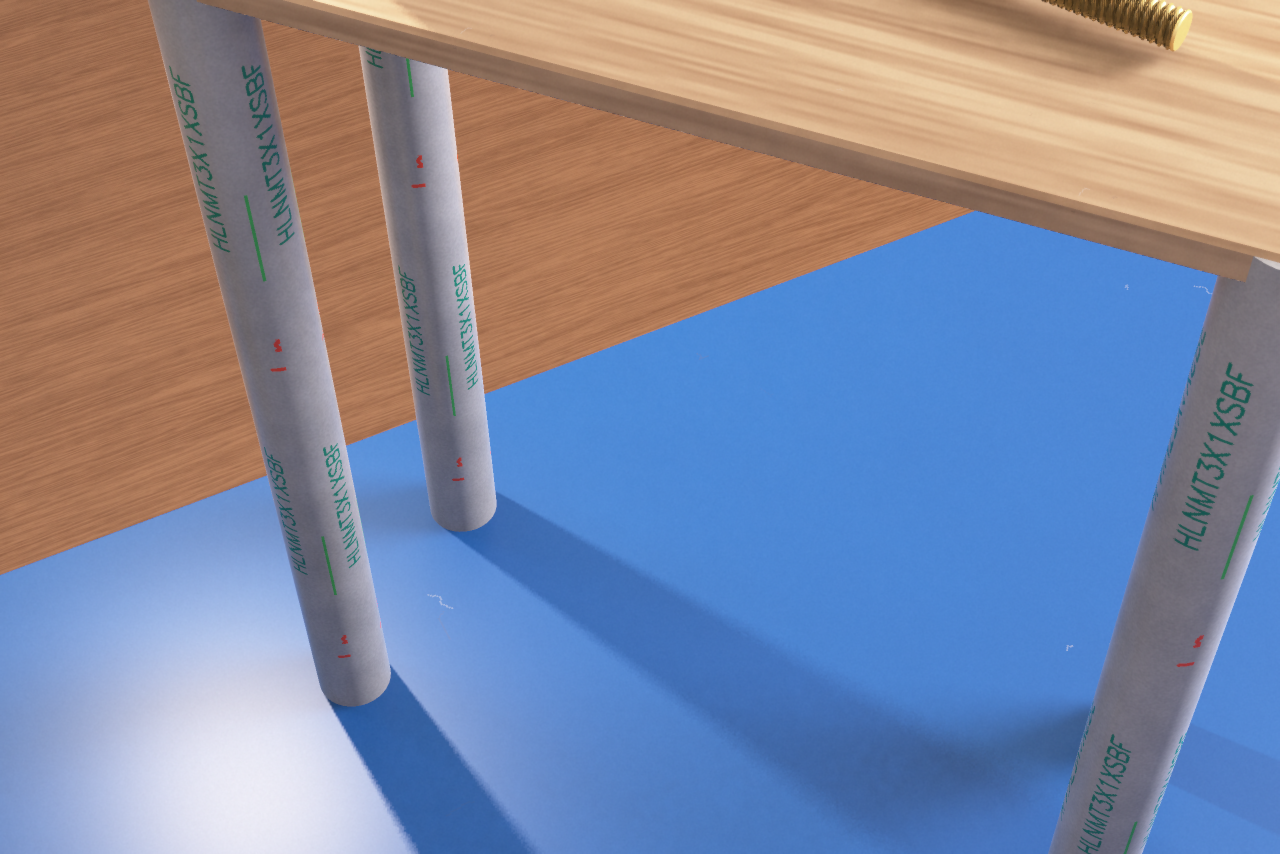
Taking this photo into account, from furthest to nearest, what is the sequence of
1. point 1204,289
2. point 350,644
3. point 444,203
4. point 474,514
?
point 1204,289 > point 474,514 > point 350,644 > point 444,203

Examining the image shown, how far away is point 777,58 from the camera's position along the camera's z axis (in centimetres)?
34.7

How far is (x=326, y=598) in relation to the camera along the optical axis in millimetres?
519

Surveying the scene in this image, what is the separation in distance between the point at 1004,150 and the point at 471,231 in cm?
165.9

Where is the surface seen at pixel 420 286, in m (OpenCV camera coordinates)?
(-0.060, -0.038, 0.521)

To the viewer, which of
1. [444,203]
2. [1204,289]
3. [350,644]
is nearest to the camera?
[444,203]

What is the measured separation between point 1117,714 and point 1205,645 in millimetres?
32

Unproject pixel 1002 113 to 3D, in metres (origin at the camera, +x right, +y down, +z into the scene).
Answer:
(0.064, -0.055, 0.335)

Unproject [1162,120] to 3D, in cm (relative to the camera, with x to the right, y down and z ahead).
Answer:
(9.1, -5.4, 33.4)

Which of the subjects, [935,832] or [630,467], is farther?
[630,467]

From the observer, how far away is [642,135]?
206.1 centimetres

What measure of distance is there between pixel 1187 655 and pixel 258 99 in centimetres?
22.3

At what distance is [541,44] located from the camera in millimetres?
350

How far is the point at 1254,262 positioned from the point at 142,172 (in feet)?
6.065

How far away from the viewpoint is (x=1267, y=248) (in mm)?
312

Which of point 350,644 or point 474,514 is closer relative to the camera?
point 350,644

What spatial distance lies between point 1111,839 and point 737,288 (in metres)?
1.475

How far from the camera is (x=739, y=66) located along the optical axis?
34.5cm

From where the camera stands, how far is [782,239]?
1.949 metres

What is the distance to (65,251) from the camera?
76.89 inches

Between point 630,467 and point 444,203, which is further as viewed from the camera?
point 630,467

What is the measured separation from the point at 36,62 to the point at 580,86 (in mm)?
1967

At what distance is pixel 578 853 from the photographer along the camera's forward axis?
0.526 metres
